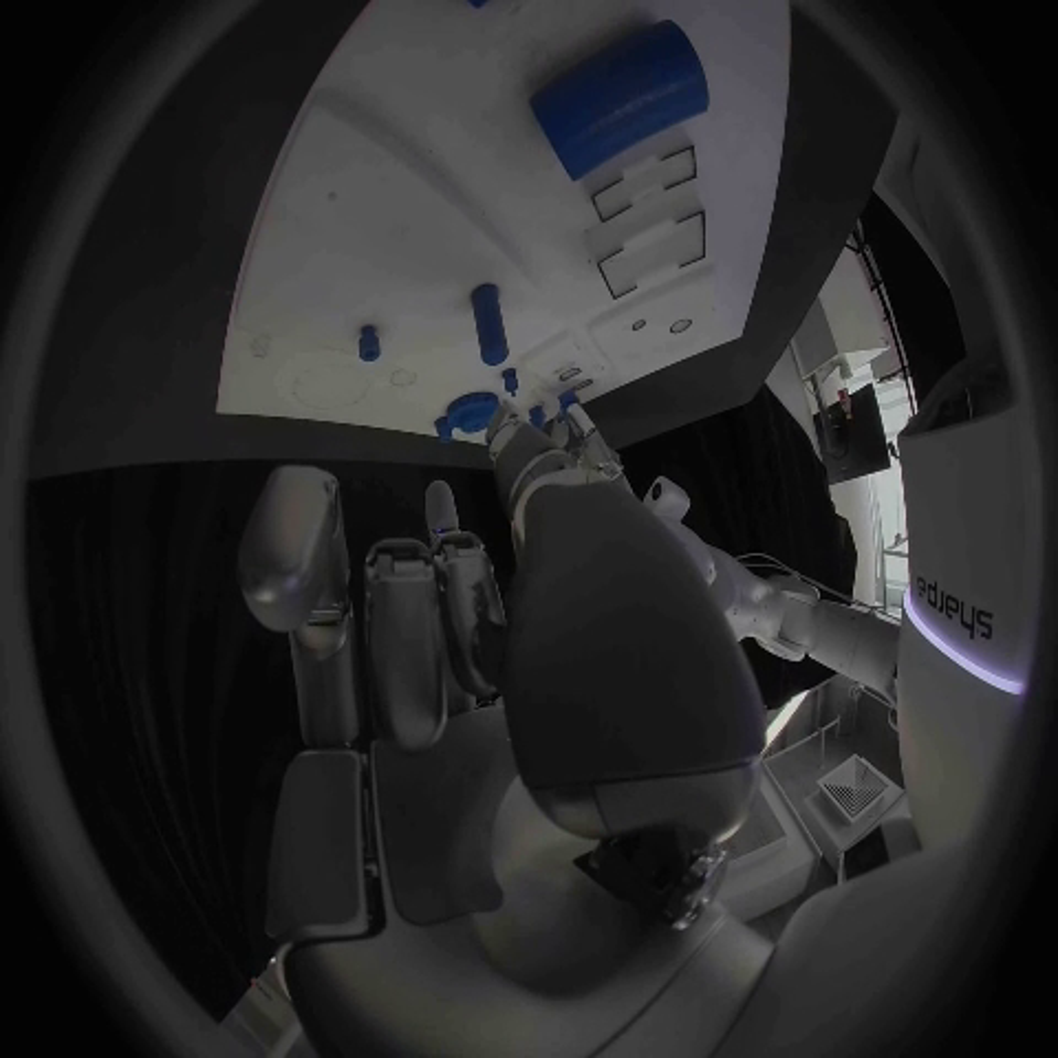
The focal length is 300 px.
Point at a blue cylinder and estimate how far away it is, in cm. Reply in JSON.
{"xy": [486, 298], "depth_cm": 14.8}
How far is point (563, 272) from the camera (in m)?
0.167
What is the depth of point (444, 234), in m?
0.111
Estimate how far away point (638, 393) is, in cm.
41.0
